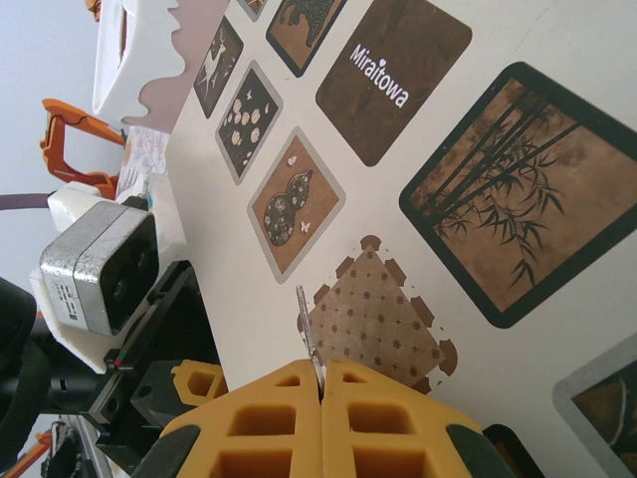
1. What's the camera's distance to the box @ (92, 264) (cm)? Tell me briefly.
Its depth is about 14 cm.
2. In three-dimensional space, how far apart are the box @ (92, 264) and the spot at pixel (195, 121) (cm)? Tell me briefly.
I get 9 cm.
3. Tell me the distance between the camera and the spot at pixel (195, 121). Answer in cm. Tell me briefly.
Looks like 20 cm.
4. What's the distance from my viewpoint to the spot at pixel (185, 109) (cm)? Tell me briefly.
It's 21 cm away.
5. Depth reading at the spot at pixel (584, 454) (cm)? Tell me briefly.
It's about 6 cm away.
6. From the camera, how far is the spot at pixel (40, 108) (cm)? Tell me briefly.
It's roughly 60 cm from the lens.
